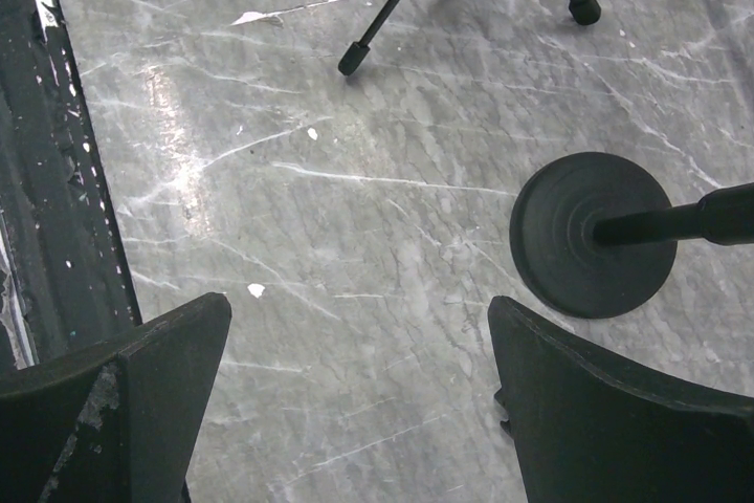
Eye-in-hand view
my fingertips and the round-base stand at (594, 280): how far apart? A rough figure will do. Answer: I estimate 20 cm.
